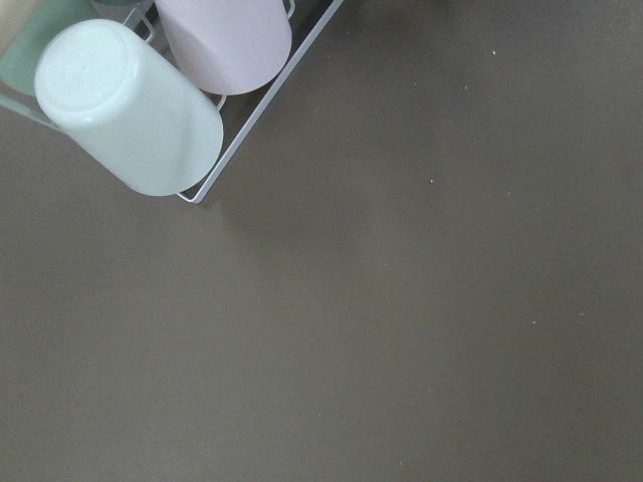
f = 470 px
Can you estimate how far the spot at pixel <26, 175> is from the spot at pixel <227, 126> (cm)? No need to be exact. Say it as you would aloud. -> Seventeen centimetres.
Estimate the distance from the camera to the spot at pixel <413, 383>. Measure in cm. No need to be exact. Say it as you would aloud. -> Thirty-six centimetres.
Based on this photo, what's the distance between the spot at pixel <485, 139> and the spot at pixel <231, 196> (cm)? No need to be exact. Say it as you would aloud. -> Twenty centimetres.
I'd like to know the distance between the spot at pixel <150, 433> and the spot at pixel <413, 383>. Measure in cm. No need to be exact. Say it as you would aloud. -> Twenty-one centimetres.
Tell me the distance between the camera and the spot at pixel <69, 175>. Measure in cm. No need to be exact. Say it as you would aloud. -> Thirty-eight centimetres.
